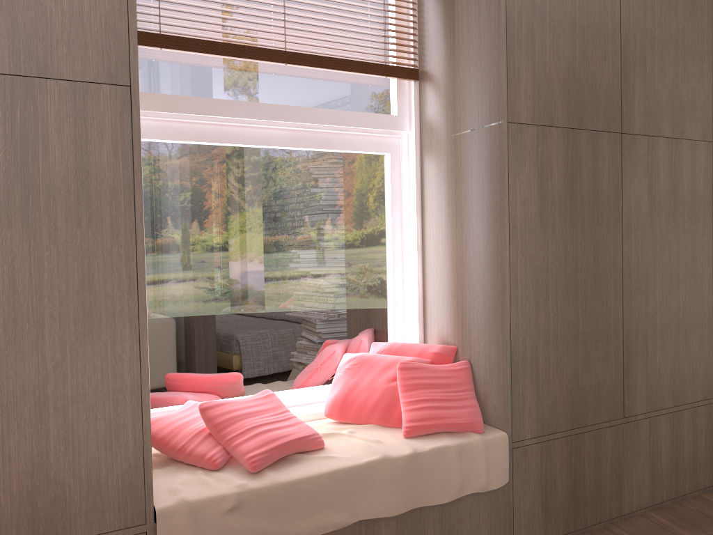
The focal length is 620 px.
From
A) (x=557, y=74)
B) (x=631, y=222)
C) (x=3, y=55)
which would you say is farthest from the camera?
(x=631, y=222)

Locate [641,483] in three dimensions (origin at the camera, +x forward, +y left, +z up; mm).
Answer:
(2942, -1358, -1030)

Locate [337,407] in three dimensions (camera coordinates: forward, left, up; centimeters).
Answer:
(269, 8, -61)

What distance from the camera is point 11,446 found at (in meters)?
1.70

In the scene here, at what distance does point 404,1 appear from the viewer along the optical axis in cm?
294

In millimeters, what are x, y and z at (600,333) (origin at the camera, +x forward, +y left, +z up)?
(2789, -1102, -297)

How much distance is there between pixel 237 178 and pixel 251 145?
16cm

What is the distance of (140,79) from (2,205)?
3.23 feet

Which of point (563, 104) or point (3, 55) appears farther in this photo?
point (563, 104)

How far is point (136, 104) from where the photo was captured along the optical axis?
1.84 meters

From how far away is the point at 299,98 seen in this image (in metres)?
2.79

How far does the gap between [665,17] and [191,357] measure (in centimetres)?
271

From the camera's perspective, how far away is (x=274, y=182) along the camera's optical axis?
2806 millimetres

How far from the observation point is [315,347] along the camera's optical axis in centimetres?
292

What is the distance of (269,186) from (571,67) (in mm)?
1420

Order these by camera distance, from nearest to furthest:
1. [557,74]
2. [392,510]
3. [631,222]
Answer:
[392,510], [557,74], [631,222]

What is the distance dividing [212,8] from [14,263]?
1.37 metres

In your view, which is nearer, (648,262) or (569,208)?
(569,208)

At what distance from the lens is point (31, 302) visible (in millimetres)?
1718

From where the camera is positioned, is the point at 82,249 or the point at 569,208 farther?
the point at 569,208

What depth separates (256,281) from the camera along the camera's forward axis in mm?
2775

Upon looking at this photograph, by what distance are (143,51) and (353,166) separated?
1054 mm

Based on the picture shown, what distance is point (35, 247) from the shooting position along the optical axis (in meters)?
1.72
